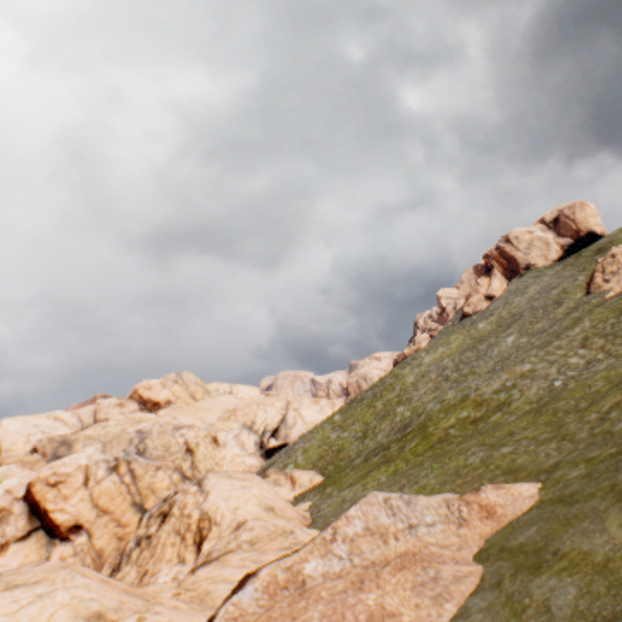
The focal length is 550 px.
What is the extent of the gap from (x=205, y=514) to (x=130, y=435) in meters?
47.1

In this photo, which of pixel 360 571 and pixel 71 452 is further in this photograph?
pixel 71 452

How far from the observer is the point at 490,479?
2745cm

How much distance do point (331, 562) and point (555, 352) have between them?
46993mm

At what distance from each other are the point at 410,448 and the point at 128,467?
4154cm

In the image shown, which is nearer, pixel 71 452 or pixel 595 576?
pixel 595 576

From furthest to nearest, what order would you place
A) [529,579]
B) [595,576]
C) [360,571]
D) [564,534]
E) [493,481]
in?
[493,481], [360,571], [564,534], [529,579], [595,576]

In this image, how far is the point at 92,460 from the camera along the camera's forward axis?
7816 centimetres

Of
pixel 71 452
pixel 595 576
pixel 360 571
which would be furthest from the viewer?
pixel 71 452

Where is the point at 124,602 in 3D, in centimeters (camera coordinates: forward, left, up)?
(2624, 719, -1146)

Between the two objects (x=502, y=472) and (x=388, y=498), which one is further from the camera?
(x=502, y=472)

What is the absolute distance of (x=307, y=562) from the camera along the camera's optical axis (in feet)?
55.4

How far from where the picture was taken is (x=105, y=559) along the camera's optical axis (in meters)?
74.4

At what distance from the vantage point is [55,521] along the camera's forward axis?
74.6 m

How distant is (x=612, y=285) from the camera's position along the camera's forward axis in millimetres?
72244

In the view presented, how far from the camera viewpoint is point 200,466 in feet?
272

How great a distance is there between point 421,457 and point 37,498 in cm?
5187

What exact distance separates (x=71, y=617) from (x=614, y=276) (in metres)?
73.1

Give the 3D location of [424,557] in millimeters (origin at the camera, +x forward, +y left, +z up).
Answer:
(15522, -3147, -6323)

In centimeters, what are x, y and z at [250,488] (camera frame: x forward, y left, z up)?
(3958, 348, -1115)

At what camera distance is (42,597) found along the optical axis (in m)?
25.3

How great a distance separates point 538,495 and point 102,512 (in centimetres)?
6623

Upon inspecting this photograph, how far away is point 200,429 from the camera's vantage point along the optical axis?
86105 millimetres
